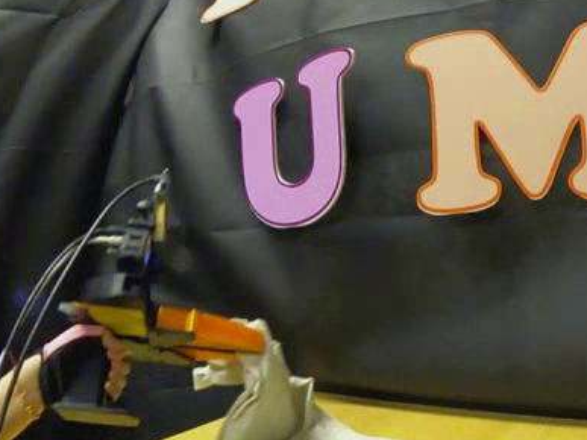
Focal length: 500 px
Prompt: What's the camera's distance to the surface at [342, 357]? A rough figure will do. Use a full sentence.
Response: In this image, the depth of the surface at [342, 357] is roughly 82 cm.

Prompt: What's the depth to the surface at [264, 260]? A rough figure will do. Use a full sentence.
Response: The estimated depth of the surface at [264, 260] from the camera is 92 cm.

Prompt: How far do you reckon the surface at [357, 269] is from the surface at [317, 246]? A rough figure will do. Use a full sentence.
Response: The estimated distance from the surface at [317, 246] to the surface at [357, 269] is 9 cm.

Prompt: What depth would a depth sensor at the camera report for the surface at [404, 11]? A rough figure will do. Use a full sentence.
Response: From the viewpoint of this photo, the surface at [404, 11] is 76 cm away.

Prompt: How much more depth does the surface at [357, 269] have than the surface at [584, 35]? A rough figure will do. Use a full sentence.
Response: From the viewpoint, the surface at [357, 269] is farther than the surface at [584, 35] by approximately 22 cm.

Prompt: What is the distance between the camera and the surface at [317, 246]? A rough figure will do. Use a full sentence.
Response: Along the camera's viewing axis, the surface at [317, 246] is 83 cm out.

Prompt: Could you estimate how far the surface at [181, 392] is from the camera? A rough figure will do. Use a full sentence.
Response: The photo places the surface at [181, 392] at a depth of 108 cm.

